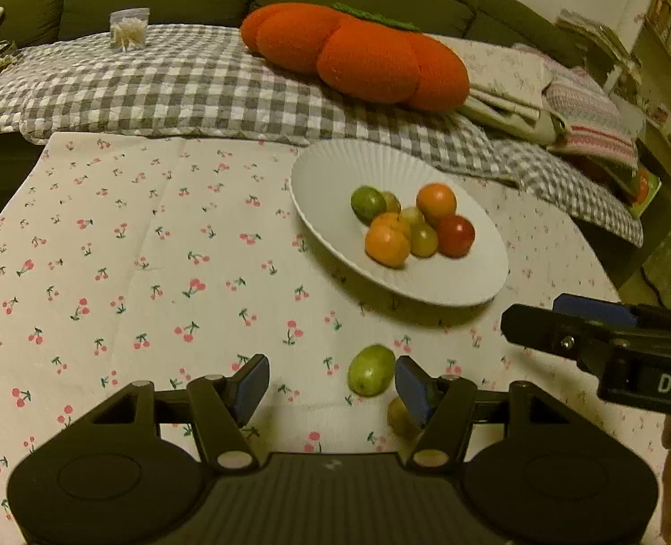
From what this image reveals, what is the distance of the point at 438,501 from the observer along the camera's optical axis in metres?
0.04

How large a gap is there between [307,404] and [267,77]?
379 mm

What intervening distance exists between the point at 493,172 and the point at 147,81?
0.48 m

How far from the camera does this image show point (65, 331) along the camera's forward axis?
0.16m

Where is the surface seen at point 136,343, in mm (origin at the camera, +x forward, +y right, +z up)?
(179, -125, -44)

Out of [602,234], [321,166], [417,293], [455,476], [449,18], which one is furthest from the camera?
[449,18]

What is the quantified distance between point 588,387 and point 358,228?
0.937 feet

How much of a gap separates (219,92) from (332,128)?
0.14m

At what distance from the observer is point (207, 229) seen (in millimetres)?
258

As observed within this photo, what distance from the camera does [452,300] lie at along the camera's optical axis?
0.732ft

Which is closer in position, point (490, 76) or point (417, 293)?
point (417, 293)

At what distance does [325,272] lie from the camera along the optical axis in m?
0.26

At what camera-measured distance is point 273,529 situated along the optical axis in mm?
39

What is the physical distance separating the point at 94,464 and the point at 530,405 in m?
0.10

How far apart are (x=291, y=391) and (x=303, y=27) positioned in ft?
1.31

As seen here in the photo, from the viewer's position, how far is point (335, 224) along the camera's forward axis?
0.888 ft

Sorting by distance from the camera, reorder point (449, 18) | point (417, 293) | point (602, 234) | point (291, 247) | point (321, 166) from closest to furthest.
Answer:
point (417, 293), point (291, 247), point (321, 166), point (602, 234), point (449, 18)

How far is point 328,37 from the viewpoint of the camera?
334 mm

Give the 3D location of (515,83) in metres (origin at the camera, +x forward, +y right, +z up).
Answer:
(0.538, 0.373, 0.396)

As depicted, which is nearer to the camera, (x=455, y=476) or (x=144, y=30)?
(x=455, y=476)

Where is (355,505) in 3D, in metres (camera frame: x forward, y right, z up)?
(0.045, 0.003, -0.038)

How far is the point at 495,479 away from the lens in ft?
0.15

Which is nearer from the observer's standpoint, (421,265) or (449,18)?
(421,265)
